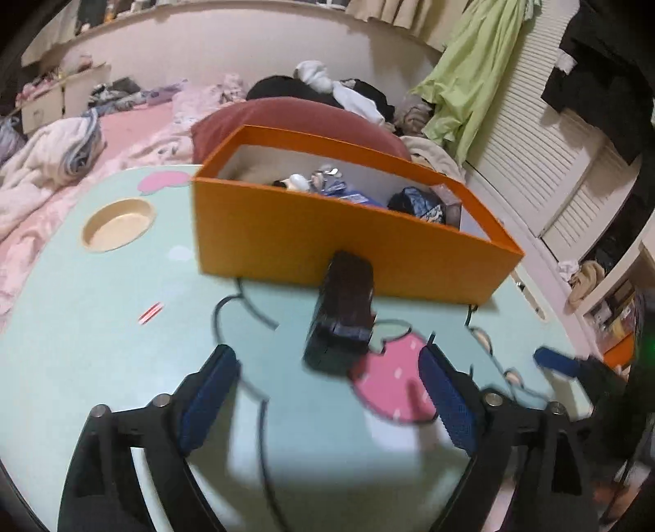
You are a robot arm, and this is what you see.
How much distance separates the camera from the orange box at (x=328, y=233)? Report lengths in centimetres.
=> 14.2 cm
Estimate depth: the point at (x=176, y=227). Report lengths in centimetres.
=> 18.3 cm
camera to the dark box at (x=342, y=315) distance pls
Report lengths in centimetres.
=> 11.4 cm
Looking at this photo, what's the depth of the point at (x=427, y=112)? Report lengths in centimetres.
=> 91.9 cm
